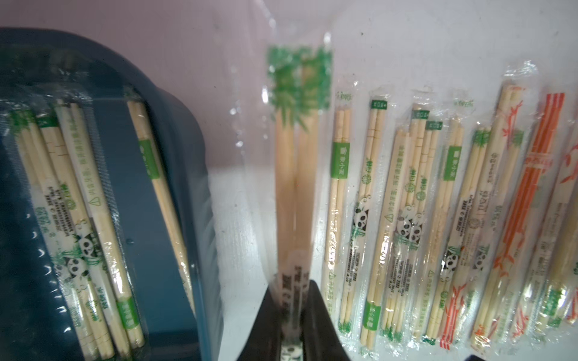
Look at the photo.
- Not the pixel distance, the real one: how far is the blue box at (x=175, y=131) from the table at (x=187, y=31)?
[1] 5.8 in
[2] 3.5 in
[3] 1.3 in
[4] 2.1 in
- 2
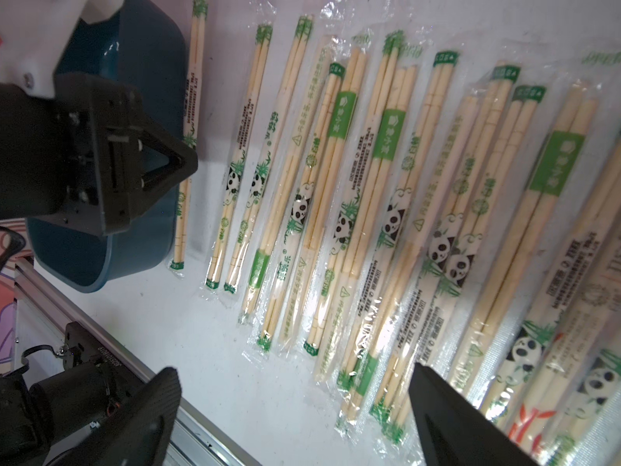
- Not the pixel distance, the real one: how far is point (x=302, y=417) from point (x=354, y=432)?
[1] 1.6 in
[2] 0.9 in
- 1
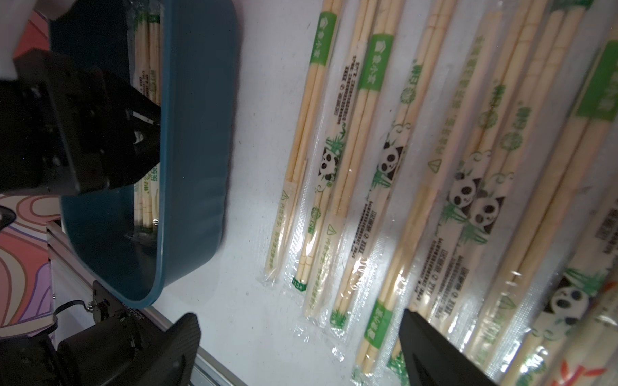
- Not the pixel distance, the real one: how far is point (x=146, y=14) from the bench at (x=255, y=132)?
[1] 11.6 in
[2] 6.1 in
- 2
